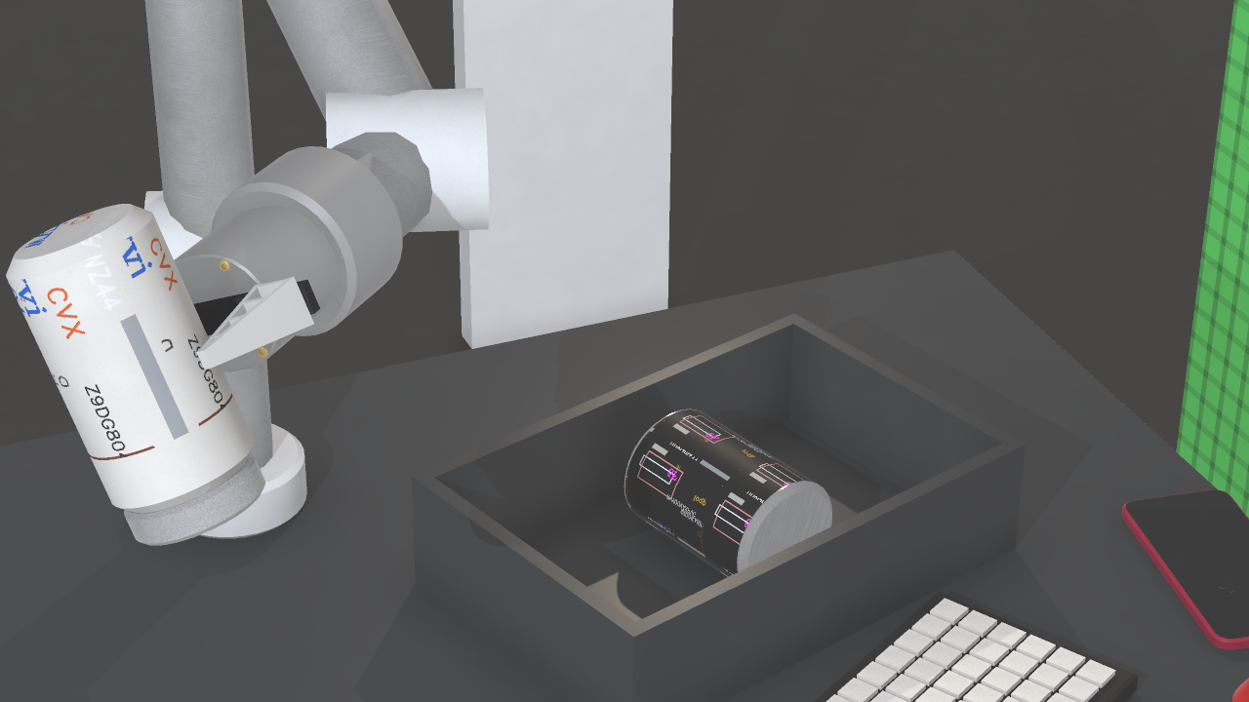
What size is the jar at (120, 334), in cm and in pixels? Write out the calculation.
Physical span ≈ 13.7 cm
Endpoints: (68, 221), (210, 529)
Apparent span = √((210 − 68)² + (529 − 221)²) = 339 px
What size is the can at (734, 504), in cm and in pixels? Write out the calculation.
Physical span ≈ 11.4 cm
Endpoints: (639, 441), (793, 544)
Apparent span = √((793 − 639)² + (544 − 441)²) = 185 px
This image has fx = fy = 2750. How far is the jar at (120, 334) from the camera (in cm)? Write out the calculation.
Depth = focal length × physical span ÷ apparent span = 2750 × 13.7 ÷ 339 = 111.1 cm
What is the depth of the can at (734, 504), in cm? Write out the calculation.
Depth = focal length × physical span ÷ apparent span = 2750 × 11.4 ÷ 185 = 169.5 cm
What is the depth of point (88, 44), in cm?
444.0
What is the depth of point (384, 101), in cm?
128.3
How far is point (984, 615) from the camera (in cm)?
156.8
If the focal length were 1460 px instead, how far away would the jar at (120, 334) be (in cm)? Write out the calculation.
Depth = focal length × physical span ÷ apparent span = 1460 × 13.7 ÷ 339 = 59.0 cm
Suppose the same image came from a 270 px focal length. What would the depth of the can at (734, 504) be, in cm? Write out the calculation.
Depth = focal length × physical span ÷ apparent span = 270 × 11.4 ÷ 185 = 16.6 cm
